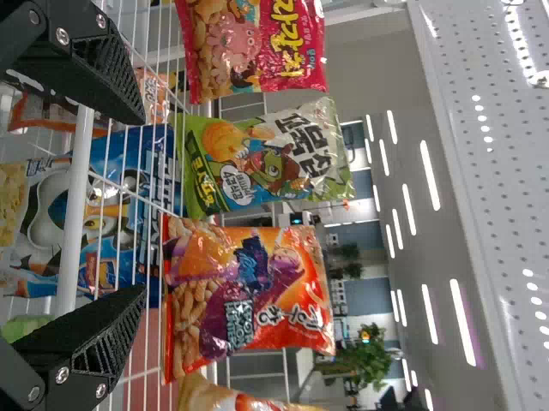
**Question:** Depth to the surface at column 292, row 38, please.
**Answer:** Somewhere near 51.5 centimetres.

**Question:** The surface at column 243, row 151 — depth?
**Answer:** The camera is 43.4 centimetres from the surface at column 243, row 151.

**Question:** Find the depth of the surface at column 97, row 134.
**Answer:** It's about 49.0 centimetres away.

**Question:** need distance the surface at column 519, row 58 to the surface at column 1, row 287
**Answer:** My estimate is 77.8 centimetres.

**Question:** Out of the surface at column 256, row 285 and the surface at column 1, row 287, which one is the farther away?
**Answer:** I'd go with the surface at column 1, row 287.

